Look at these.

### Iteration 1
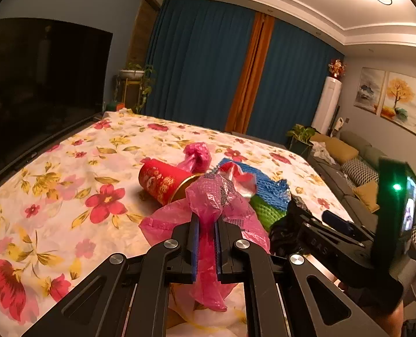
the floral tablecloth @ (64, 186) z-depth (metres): 0.23
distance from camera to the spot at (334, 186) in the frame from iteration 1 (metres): 1.50

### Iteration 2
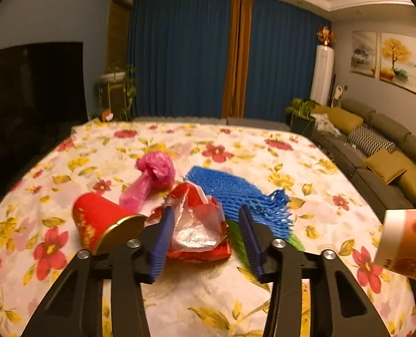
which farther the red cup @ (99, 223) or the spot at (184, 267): spot at (184, 267)
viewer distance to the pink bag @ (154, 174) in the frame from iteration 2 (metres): 0.25
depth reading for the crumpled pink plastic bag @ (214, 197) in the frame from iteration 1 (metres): 0.11
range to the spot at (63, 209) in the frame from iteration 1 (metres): 0.20
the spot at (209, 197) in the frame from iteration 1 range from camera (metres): 0.11
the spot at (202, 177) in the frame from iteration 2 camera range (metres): 0.25
